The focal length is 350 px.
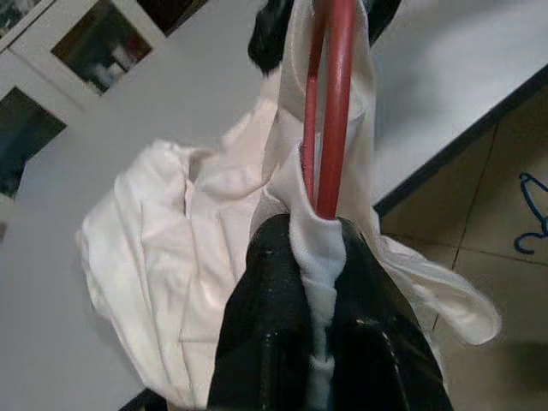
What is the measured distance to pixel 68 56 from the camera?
0.941m

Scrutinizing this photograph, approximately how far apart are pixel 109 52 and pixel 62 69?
6.25 inches

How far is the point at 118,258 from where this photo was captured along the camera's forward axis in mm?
333

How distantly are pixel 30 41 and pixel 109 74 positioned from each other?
0.694 ft

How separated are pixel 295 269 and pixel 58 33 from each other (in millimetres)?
1127

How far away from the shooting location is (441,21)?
31.2 centimetres

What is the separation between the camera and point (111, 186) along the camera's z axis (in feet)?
1.544

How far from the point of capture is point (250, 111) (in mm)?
384

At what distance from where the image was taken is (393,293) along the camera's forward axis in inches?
2.41

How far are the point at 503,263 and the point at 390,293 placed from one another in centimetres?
95.3

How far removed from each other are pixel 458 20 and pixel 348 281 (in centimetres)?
33.2

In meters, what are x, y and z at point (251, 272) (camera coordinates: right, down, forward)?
(-0.005, 0.012, 0.064)

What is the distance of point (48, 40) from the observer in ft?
2.932

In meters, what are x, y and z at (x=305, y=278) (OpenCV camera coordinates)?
(0.005, 0.013, 0.062)

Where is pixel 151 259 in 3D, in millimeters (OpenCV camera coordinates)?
(-106, 44, 294)

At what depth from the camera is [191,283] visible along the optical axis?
261mm

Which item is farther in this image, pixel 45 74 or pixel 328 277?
pixel 45 74

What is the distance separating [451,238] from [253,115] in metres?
0.784

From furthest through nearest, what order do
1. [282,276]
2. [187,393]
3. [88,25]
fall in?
[88,25], [187,393], [282,276]

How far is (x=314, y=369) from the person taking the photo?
0.201 ft

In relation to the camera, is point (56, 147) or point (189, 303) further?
point (56, 147)

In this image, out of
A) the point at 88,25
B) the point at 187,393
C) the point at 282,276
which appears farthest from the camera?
the point at 88,25

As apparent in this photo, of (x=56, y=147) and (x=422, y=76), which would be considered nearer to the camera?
(x=422, y=76)
